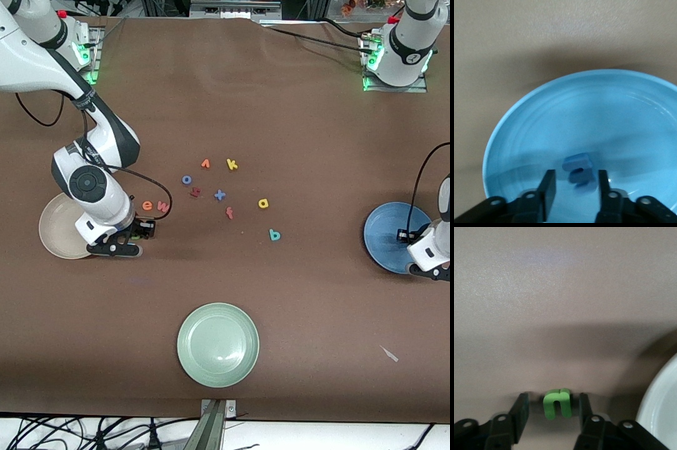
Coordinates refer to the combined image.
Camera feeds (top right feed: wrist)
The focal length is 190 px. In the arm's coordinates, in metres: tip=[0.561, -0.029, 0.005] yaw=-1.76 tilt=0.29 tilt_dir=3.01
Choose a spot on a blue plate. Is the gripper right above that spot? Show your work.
Blue plate: at (648, 118)
Where the gripper would land: (576, 180)
Offset right in the picture ~ 0.059 m
Offset up in the picture ~ 0.058 m
Picture right, in the arm's axes = (cos(yaw), sin(yaw)) = (cos(-1.76), sin(-1.76)) = (-0.188, -0.982)
Picture up, in the arm's axes = (-sin(yaw), cos(yaw)) = (0.982, -0.188)
Move = offset right * picture right + offset up * picture up = 0.059 * (-0.188, -0.982) + 0.058 * (0.982, -0.188) = (0.046, -0.069) m
Goal = tip + move = (0.561, -0.029) + (0.046, -0.069) = (0.607, -0.098) m
Length of the move = sqrt(0.046**2 + (-0.069)**2) = 0.083 m
Lined up (within 0.02 m)? 0.083 >= 0.02, so no
